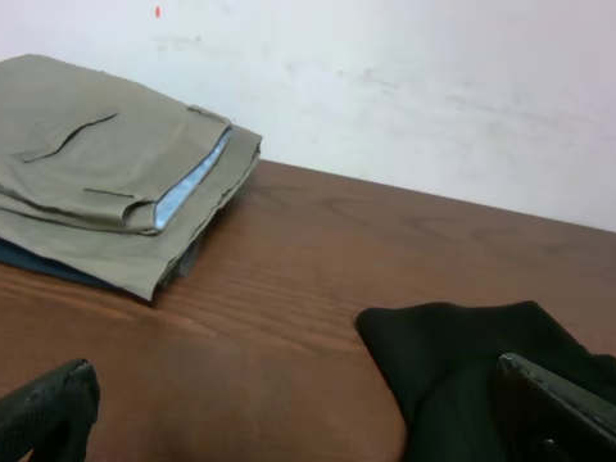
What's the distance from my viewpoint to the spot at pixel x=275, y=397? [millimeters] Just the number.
281
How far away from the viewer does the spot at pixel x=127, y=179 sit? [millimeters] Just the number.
358
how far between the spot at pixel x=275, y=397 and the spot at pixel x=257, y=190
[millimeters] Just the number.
297
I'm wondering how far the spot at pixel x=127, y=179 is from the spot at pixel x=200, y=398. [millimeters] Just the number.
200
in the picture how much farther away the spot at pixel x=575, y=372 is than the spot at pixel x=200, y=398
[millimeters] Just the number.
91
